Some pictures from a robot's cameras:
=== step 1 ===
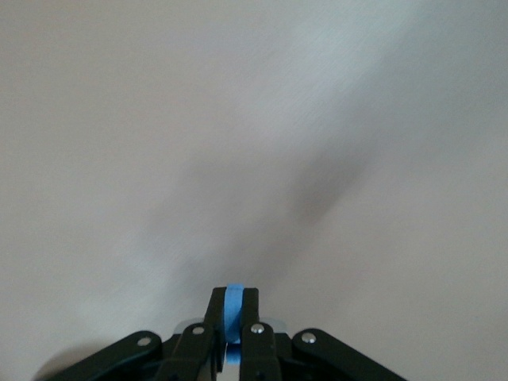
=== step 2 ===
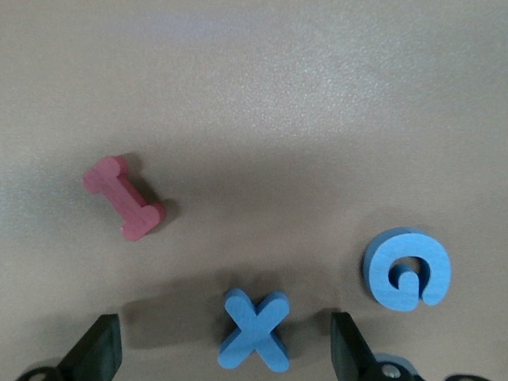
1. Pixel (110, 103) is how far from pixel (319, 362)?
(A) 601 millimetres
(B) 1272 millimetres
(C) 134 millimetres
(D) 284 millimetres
C
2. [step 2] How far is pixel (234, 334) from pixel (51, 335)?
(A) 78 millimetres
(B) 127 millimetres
A
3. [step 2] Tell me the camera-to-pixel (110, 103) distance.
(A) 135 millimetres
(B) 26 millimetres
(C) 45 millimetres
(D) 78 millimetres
A
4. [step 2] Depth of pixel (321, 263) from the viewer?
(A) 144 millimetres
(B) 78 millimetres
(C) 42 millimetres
A
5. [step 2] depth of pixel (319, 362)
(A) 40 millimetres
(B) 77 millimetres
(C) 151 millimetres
C
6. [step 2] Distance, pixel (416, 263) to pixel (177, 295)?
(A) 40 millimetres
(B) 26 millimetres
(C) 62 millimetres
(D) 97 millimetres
D
